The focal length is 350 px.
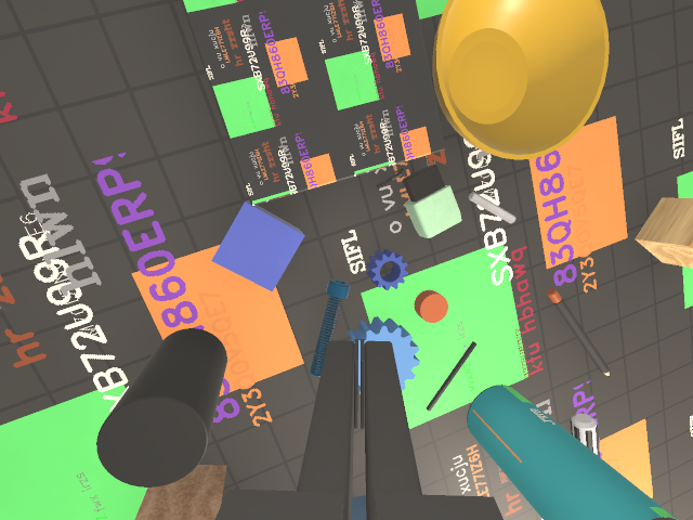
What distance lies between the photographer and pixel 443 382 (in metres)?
0.287

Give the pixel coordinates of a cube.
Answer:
(259,246)

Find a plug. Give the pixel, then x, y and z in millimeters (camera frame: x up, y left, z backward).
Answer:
(430,203), at (38, -56, -235)

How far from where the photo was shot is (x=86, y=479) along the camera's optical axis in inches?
9.43

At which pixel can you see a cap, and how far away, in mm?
[431,306], 259 mm

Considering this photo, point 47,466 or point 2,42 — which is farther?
point 47,466

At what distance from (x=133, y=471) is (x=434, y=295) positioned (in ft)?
0.661

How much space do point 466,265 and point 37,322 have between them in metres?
0.289

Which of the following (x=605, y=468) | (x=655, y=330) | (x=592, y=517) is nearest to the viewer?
(x=592, y=517)

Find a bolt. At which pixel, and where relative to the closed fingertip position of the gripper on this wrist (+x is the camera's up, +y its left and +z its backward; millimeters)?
[328, 322], offset (-5, 17, -123)

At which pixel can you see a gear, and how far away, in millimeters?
[393,273], 253 millimeters

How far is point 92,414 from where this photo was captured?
0.762 feet

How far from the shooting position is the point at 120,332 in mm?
227

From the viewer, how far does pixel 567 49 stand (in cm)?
23.2

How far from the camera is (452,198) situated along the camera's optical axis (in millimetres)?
237

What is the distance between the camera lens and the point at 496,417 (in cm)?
26.5

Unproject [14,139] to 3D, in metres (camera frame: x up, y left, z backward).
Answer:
(0.067, 0.185, -0.196)

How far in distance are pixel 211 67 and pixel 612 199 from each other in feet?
1.017

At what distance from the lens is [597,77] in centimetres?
22.2

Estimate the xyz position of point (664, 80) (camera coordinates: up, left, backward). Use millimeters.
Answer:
(142, -251, -278)

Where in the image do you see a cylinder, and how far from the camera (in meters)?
[166, 412], 0.159 meters

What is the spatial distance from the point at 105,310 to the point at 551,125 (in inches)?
12.42

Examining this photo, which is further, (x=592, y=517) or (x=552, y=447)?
(x=552, y=447)
